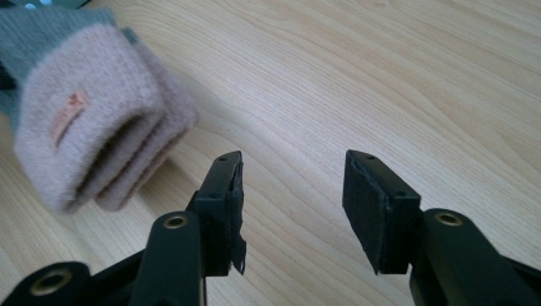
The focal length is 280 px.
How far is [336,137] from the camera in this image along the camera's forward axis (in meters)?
0.198

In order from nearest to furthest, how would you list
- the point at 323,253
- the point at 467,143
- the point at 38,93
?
the point at 38,93, the point at 323,253, the point at 467,143

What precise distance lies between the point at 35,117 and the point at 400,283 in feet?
0.689

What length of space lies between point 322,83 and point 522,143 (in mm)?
143

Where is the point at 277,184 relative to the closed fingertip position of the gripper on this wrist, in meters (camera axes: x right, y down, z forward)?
(-0.004, 0.015, 0.074)

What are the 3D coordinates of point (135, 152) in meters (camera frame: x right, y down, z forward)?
(-0.070, 0.000, 0.145)

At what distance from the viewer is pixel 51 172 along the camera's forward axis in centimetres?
12.6

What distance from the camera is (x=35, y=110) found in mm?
132

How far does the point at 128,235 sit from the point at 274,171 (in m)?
0.104

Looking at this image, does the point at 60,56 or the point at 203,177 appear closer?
the point at 60,56

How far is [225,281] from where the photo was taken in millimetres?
164

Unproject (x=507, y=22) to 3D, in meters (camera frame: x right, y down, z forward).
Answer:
(0.199, -0.110, 0.231)

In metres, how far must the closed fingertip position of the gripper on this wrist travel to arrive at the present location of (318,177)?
0.079

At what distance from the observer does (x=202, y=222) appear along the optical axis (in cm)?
7.2

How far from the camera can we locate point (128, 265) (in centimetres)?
6.4

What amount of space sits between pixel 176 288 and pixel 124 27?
281 millimetres

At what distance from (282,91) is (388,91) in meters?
0.081

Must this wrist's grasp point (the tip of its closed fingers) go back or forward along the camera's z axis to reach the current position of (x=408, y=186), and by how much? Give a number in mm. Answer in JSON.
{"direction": "back", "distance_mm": 38}

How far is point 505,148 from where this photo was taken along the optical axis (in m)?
0.187

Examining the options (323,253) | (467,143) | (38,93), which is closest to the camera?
(38,93)

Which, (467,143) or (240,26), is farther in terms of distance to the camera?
(240,26)

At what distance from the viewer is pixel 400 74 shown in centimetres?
21.7

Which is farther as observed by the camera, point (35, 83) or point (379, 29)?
point (379, 29)

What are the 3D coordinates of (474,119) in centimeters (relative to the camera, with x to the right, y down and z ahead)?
(14.6, -2.4, 19.7)

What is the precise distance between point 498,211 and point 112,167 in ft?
0.737

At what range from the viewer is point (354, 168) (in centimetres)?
9.2

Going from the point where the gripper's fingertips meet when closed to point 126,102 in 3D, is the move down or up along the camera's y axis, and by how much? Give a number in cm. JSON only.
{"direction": "up", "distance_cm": 2.9}
